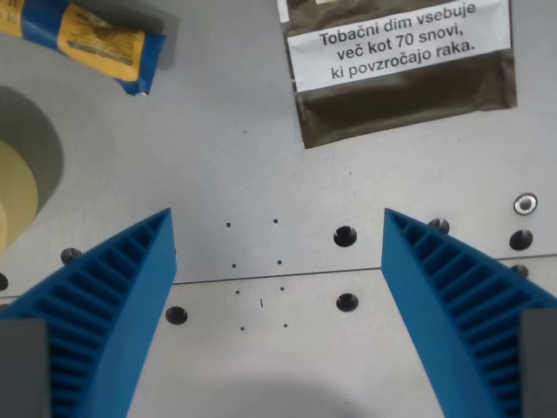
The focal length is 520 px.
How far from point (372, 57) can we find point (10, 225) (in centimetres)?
25.7

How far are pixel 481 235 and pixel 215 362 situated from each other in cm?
24.0

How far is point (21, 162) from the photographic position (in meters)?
0.365

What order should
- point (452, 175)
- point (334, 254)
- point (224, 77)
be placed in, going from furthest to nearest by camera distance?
point (334, 254), point (452, 175), point (224, 77)

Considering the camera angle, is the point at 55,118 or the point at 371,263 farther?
the point at 371,263

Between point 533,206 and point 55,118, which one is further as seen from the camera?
point 533,206

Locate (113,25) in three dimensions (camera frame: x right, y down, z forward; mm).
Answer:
(-102, -115, 322)

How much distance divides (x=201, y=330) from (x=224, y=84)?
0.666 ft

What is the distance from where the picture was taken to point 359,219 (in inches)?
15.50

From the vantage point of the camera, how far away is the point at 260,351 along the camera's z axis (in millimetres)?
445

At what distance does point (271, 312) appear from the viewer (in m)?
0.428

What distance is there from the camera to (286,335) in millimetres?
438

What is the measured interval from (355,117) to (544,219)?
0.543ft

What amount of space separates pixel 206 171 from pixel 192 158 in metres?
0.013

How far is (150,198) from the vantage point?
38.5 centimetres

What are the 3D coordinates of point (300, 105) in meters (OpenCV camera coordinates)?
(0.013, -0.073, 0.355)

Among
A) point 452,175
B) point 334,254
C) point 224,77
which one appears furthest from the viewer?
point 334,254

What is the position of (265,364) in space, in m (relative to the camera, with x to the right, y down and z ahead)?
(-0.013, 0.128, 0.451)

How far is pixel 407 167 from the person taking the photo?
1.235ft

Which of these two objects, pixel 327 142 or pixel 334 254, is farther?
pixel 334 254

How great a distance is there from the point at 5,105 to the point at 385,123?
0.256 metres

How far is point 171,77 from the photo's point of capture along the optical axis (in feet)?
1.144

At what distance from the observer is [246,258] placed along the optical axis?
16.05 inches
